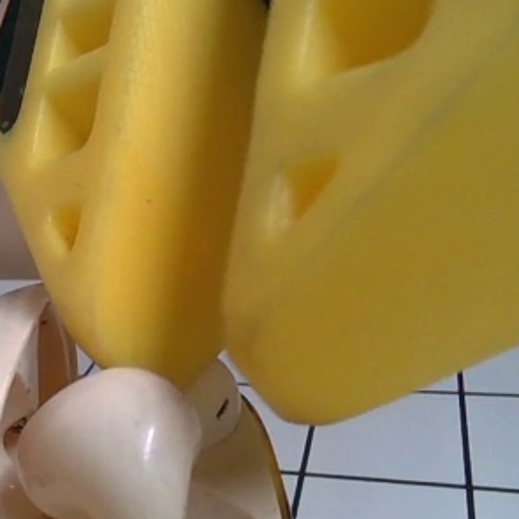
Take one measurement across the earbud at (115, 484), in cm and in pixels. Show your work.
Real size ≈ 1.6 cm
Edge pixels: (18, 472), (189, 494)
Apparent size = sqrt((189 - 18)^2 + (494 - 472)^2) = 172 px
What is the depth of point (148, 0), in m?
0.075
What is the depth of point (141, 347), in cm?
7.1
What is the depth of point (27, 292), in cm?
7.8
